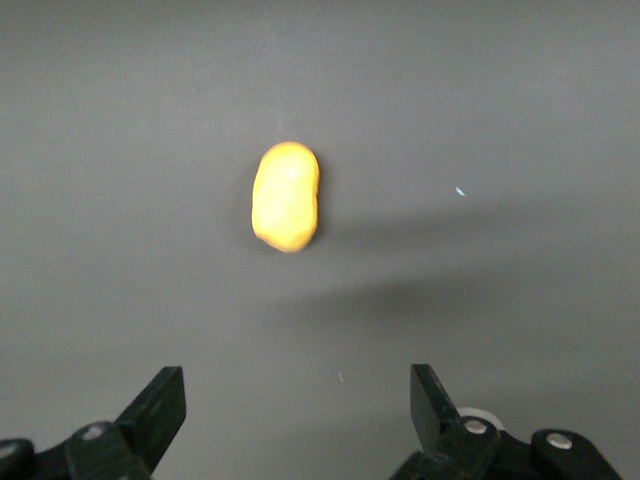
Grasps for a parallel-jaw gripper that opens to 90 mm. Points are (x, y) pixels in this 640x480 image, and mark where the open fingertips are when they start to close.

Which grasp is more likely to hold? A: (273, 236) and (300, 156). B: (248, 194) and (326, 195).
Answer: B

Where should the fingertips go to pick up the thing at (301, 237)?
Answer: [[244, 195], [329, 199]]

